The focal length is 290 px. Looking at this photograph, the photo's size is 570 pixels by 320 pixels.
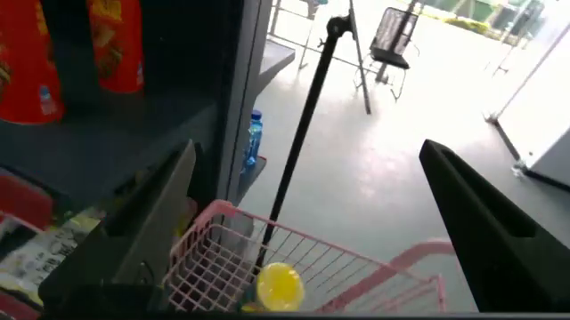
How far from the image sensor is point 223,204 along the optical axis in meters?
0.576

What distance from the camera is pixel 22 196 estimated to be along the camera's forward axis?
0.947ft

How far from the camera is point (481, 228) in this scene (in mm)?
87

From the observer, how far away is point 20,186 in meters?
0.290

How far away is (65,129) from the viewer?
0.361 metres

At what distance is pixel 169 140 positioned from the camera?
1.337 feet
